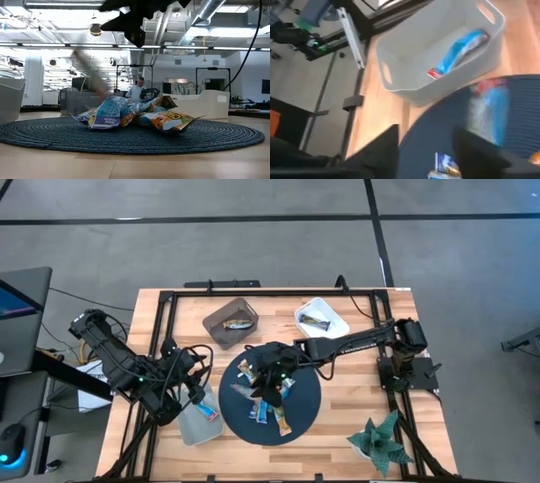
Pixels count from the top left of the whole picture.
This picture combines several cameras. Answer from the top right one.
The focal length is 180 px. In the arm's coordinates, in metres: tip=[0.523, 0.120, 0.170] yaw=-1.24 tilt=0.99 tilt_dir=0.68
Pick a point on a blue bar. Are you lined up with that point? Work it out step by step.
Blue bar: pixel (458, 52)
Where the gripper would land, going straight down: (476, 173)
Gap right in the picture ≈ 0.011 m, after correcting for the viewing angle (in raw pixels, the point is left of the landing spot)
Gap up in the picture ≈ 0.195 m
Picture right, in the arm's axes = (cos(yaw), sin(yaw)) = (cos(-1.24), sin(-1.24)) = (0.325, -0.946)
Picture up, in the arm's axes = (-sin(yaw), cos(yaw)) = (0.946, 0.325)
Move = gap right * picture right + gap up * picture up = 0.011 * (0.325, -0.946) + 0.195 * (0.946, 0.325) = (0.188, 0.053) m
New position = tip + move = (0.523, 0.120) + (0.188, 0.053) = (0.711, 0.173) m
Distance to move = sqrt(0.188^2 + 0.053^2) = 0.195 m
Lined up (within 0.02 m)? 0.195 >= 0.02, so no
